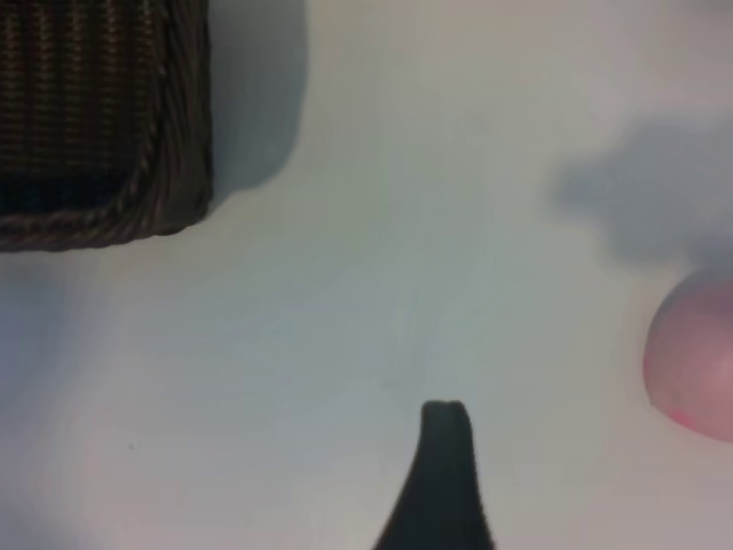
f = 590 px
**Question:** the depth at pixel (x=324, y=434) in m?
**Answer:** 0.319 m

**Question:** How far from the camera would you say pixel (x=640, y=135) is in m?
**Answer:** 0.303 m

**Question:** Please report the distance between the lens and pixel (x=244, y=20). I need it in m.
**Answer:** 0.344 m

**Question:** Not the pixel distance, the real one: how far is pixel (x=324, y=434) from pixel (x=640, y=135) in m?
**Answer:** 0.228 m

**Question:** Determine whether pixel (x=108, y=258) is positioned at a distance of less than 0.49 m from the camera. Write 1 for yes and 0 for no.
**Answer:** 1

